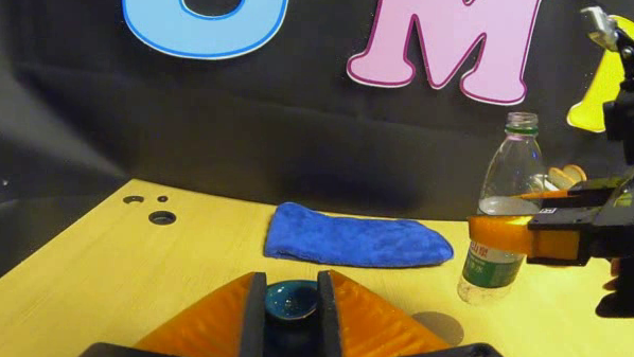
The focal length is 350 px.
Q: What's the camera depth reading for point (x=18, y=84) in cm? Round it.
A: 52
Q: What's the camera depth reading for point (x=190, y=15) in cm? Round it.
A: 48
Q: What's the camera depth reading for point (x=452, y=210) in cm? Round it.
A: 76
